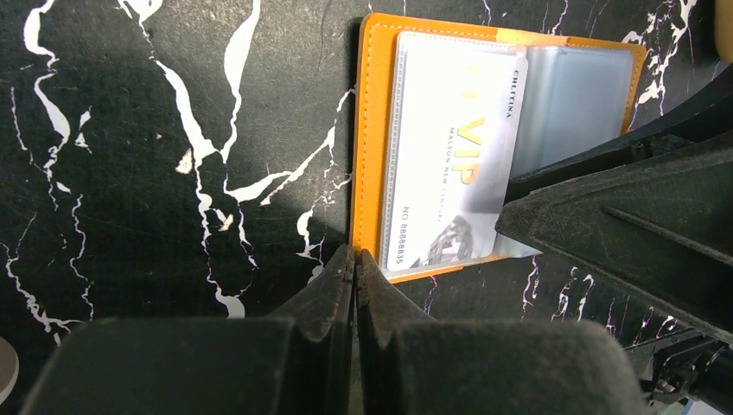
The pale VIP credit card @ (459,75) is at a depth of 13.8 centimeters.
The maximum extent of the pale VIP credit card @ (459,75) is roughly 9.1 centimeters.
